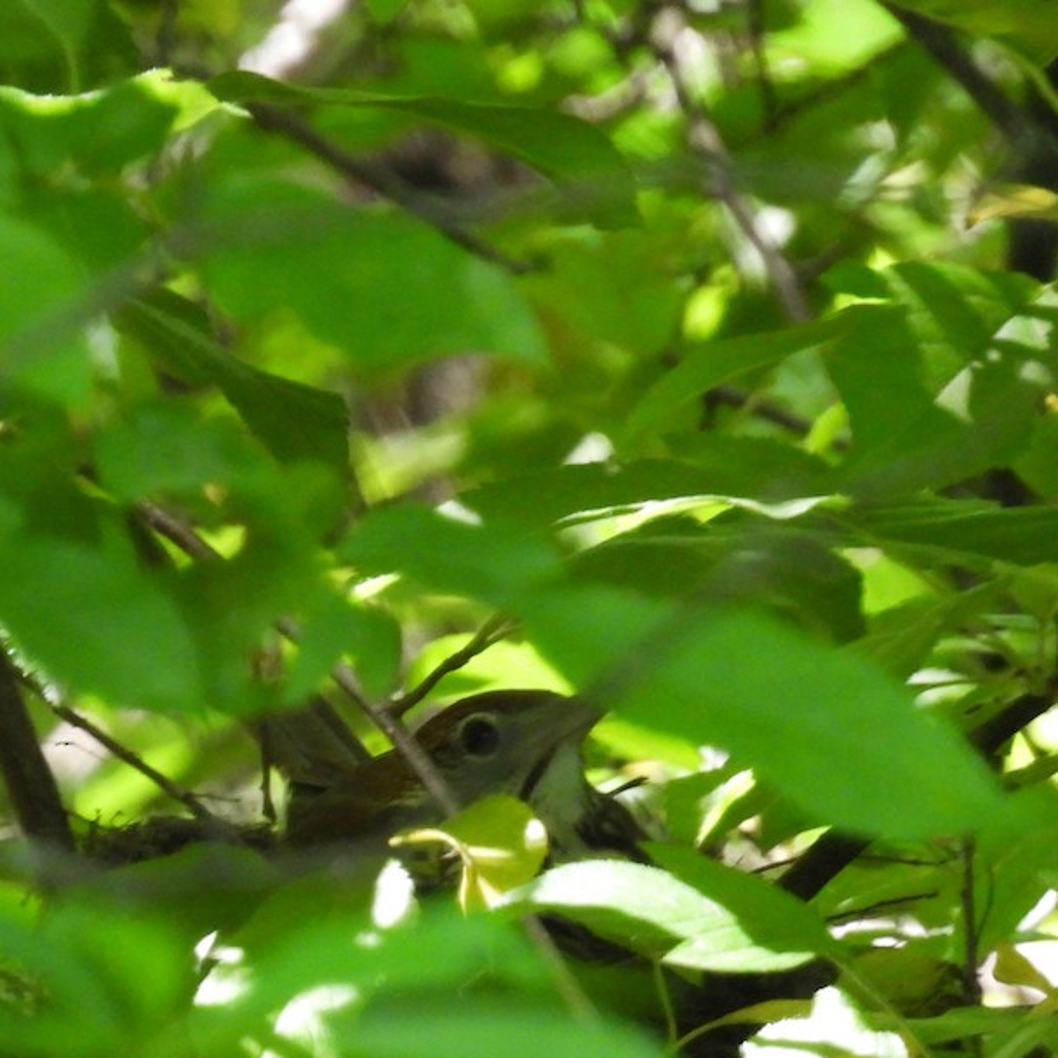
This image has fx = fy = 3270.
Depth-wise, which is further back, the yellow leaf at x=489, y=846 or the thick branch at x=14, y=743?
The thick branch.
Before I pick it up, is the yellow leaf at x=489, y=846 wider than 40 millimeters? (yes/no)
No.
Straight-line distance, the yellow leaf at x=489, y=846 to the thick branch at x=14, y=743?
Around 150 millimeters.
